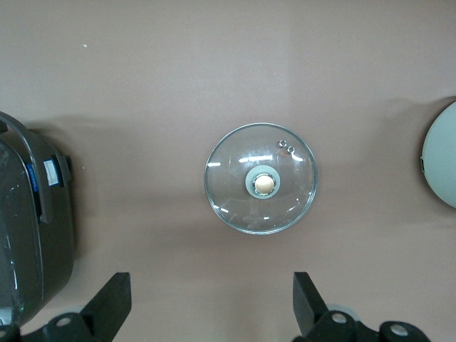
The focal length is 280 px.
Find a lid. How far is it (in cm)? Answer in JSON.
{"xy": [260, 177], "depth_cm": 53.8}
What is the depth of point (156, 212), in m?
0.602
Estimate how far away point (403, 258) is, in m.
0.624
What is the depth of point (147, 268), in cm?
62.3
